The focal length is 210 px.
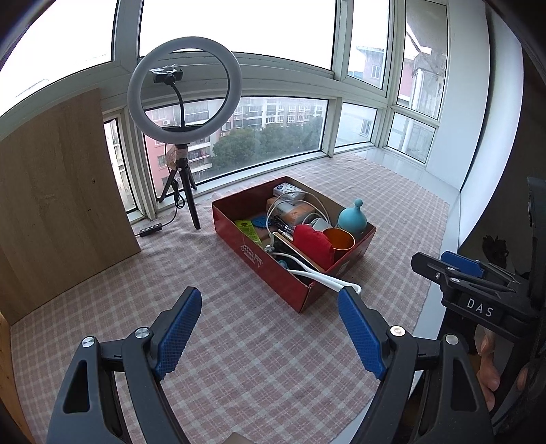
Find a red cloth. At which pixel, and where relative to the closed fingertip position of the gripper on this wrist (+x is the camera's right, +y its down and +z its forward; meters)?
[312,244], offset (0.079, -0.010, 0.245)

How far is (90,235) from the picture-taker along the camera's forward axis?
1.147 feet

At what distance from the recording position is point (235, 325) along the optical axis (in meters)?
0.344

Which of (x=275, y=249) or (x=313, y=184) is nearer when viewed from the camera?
(x=275, y=249)

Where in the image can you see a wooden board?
(58,191)

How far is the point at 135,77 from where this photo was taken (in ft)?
0.847

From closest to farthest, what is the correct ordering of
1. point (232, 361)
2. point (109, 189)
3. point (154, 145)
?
point (232, 361) < point (109, 189) < point (154, 145)

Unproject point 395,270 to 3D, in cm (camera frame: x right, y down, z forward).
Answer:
(32.1, 10.1, 45.8)

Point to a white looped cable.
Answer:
(334, 282)

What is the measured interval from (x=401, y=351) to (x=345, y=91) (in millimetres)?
1098

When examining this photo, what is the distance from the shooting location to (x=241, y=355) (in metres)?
0.300

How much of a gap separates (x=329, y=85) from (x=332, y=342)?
0.933 m

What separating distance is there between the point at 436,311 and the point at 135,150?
839 mm

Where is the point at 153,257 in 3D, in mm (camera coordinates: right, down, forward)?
(-280, 63, 447)

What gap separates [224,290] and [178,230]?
0.236 meters

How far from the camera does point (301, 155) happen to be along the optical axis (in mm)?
963

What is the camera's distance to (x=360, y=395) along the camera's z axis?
0.241 meters

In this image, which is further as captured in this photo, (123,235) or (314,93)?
(314,93)

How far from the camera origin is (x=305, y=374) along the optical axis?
10.99 inches

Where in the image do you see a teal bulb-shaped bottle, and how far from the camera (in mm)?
[353, 217], 414 mm

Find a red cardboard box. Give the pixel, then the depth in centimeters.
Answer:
[239,236], 42.3 centimeters

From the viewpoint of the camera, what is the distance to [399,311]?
36.7 cm

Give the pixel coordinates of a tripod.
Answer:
(184, 92)
